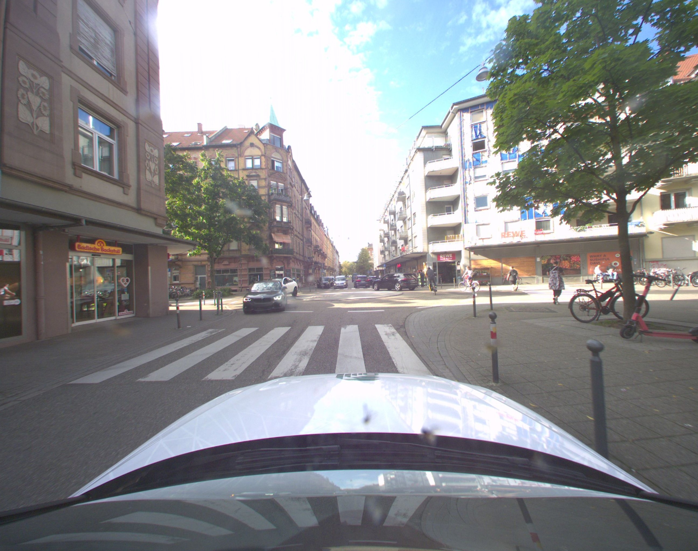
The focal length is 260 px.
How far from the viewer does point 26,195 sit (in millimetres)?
6670

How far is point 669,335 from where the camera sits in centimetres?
459

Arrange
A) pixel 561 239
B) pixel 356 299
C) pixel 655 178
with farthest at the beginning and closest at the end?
pixel 561 239 > pixel 356 299 > pixel 655 178

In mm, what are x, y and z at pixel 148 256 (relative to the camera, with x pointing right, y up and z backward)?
(-8205, 684, -10430)

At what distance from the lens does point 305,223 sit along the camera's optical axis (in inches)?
1866

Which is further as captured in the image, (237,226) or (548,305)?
(237,226)

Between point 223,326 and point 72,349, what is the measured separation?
325 centimetres

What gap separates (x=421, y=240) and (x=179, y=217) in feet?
72.5

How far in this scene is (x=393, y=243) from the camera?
45.3 meters

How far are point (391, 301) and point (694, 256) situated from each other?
77.6 ft

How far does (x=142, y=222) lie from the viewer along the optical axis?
10.3 meters

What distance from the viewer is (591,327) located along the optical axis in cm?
576

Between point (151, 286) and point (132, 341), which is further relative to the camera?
point (151, 286)

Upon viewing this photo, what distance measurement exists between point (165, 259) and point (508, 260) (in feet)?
84.1

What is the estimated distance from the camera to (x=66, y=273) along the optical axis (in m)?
7.37

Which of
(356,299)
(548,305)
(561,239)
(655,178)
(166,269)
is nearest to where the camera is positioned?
(655,178)

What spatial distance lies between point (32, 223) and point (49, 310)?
2.25 metres

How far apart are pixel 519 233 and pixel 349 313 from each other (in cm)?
1885

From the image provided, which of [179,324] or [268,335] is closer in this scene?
[268,335]

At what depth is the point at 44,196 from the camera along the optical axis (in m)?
7.05

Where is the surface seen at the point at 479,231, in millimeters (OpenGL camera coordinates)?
(12059, 4024, -25045)

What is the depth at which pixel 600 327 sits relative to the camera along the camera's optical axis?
5738 mm

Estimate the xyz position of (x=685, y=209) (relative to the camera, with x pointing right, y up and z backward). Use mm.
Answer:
(23742, 4556, -18703)
